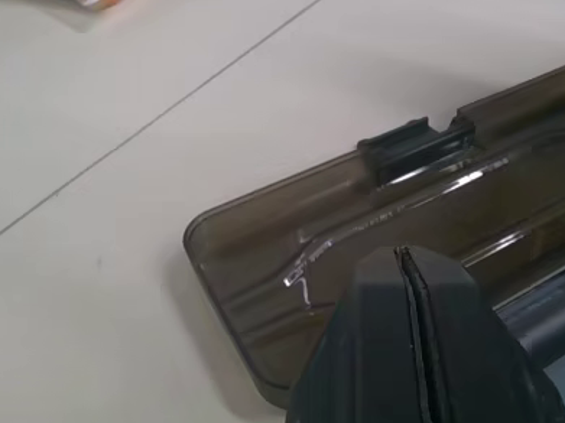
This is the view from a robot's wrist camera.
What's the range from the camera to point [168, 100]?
Approximately 27.6 centimeters

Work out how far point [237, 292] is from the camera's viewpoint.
Approximately 18.3 centimeters

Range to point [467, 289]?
Approximately 7.3 centimeters

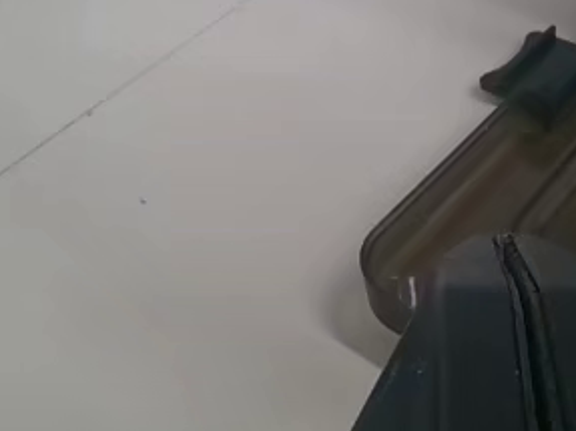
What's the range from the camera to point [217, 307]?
Approximately 19.1 centimeters

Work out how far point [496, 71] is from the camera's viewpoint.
Approximately 22.5 centimeters

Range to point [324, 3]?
Approximately 27.6 centimeters

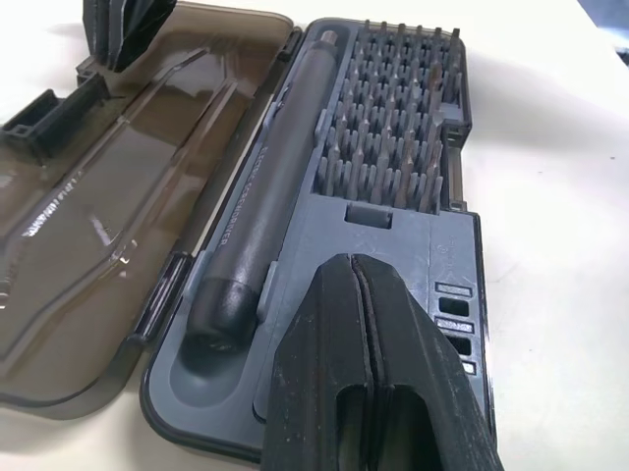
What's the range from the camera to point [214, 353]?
Approximately 8.5 centimeters

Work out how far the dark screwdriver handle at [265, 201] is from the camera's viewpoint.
Approximately 10.7 centimeters

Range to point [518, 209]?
Approximately 13.4 centimeters

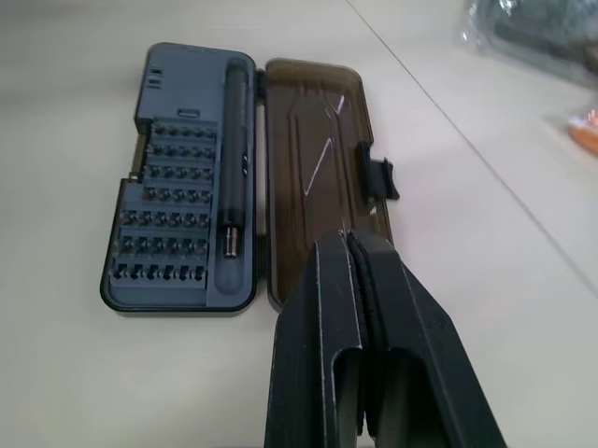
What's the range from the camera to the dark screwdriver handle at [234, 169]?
Approximately 22.9 centimeters

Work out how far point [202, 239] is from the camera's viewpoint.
Approximately 21.0 centimeters

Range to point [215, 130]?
Approximately 24.8 centimeters

